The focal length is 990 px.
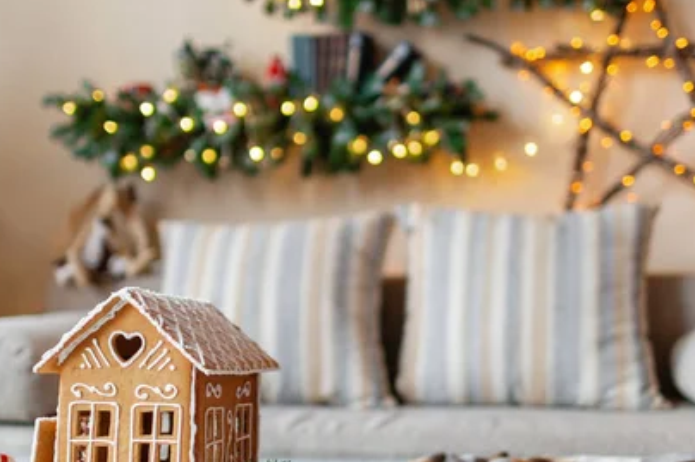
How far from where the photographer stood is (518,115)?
292 centimetres

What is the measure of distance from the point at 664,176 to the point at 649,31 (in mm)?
426

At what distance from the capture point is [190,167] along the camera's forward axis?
9.85 ft

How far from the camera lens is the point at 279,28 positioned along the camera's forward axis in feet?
9.87

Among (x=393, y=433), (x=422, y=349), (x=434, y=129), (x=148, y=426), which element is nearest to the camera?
(x=148, y=426)

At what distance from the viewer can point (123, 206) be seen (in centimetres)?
293

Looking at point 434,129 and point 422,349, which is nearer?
point 422,349

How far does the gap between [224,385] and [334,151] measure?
1.65m

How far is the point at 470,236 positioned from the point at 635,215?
1.30 feet

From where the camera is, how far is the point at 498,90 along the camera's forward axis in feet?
9.62

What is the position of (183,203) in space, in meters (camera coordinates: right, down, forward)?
(-0.50, -0.08, 3.01)

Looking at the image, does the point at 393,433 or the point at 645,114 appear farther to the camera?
the point at 645,114

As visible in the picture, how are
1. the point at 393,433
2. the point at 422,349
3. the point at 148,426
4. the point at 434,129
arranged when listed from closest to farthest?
the point at 148,426 < the point at 393,433 < the point at 422,349 < the point at 434,129

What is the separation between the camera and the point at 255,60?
118 inches

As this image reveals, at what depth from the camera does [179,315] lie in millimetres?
1153

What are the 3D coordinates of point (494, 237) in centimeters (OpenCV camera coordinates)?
(36, 2, 239)

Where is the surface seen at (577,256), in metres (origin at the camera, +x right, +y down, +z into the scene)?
(0.54, 0.06, 2.33)

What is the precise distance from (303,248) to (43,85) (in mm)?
1195

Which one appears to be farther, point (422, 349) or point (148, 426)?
point (422, 349)

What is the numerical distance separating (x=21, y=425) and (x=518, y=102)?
1.68 meters

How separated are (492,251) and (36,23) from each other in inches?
65.3

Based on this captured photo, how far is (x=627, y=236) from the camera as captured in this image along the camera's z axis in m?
2.35

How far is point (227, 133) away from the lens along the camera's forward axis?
110 inches
